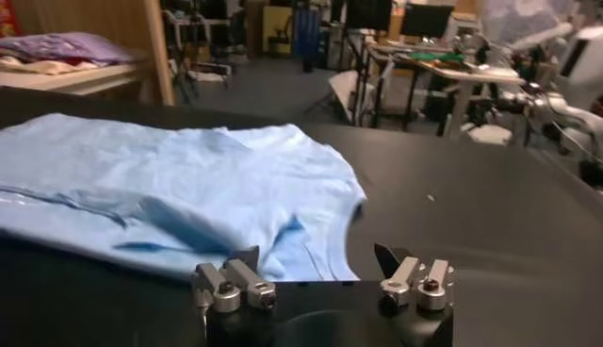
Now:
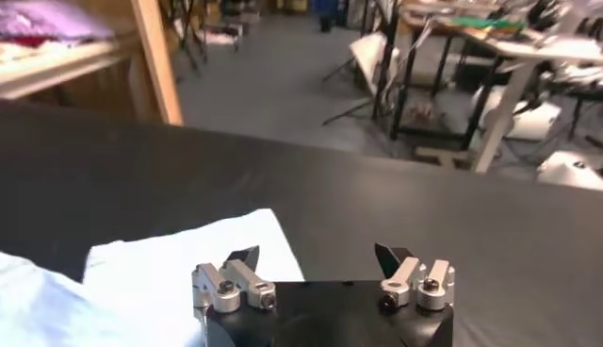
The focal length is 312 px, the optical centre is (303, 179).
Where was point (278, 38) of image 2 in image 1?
[264, 76]
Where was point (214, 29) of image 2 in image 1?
[204, 69]
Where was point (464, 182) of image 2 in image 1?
[388, 135]
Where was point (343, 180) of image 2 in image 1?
[309, 133]
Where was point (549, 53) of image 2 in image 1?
[482, 76]
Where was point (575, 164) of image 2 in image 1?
hidden
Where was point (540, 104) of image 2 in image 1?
[486, 122]
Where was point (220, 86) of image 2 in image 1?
hidden
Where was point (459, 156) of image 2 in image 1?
hidden
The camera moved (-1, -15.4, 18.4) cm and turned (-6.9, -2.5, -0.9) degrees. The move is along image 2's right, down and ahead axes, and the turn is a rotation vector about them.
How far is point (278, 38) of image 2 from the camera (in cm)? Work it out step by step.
Match in image 1: (264, 76)
Lens distortion: small
With the camera's turn undone = (264, 76) rotated by (6.9, 2.5, 0.9) degrees = (278, 32)
Disparity in y = 32 − 38 = -6 px, too small to triangulate
Estimated depth ≈ 461.4 cm
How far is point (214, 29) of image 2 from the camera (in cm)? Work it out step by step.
Match in image 1: (204, 69)
Lens distortion: small
With the camera's turn undone = (204, 69) rotated by (6.9, 2.5, 0.9) degrees = (216, 25)
Disparity in y = 25 − 29 = -4 px, too small to triangulate
Estimated depth ≈ 431.4 cm
